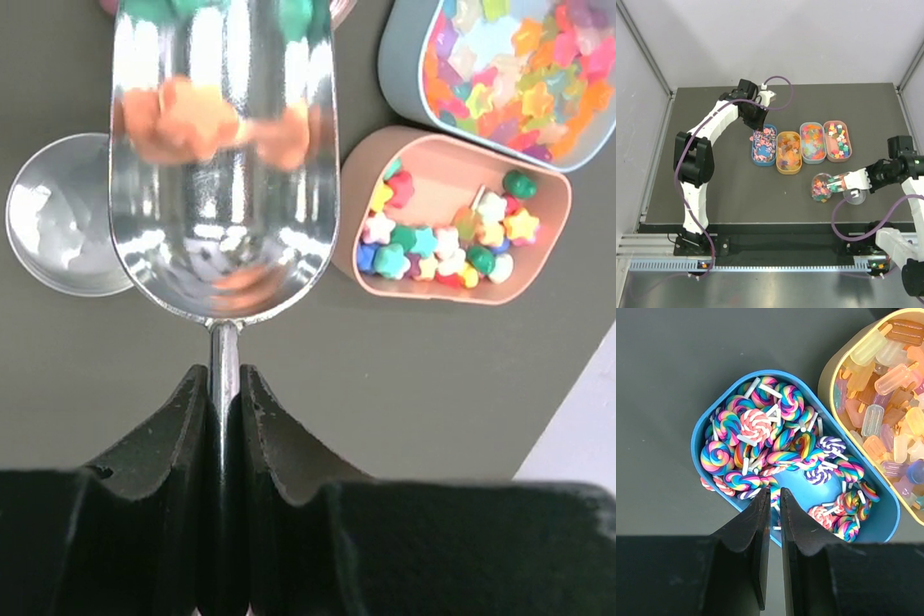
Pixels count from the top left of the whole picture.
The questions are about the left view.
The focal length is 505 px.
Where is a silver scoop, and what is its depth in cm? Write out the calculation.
Location: (218, 167)
Opposite edges: (109, 225), (338, 225)
Apparent size = 338 - 109 = 229 px
True size ≈ 5.7 cm
Distance from the camera = focal length · true size / apparent size = 505 · 5.7 / 229 = 12.6 cm
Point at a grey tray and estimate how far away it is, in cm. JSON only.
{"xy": [400, 52], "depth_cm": 26.8}
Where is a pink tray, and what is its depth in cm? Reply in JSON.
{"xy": [563, 212], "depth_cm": 36.4}
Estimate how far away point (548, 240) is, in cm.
37.6
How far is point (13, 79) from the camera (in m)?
0.22
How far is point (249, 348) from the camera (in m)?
0.35
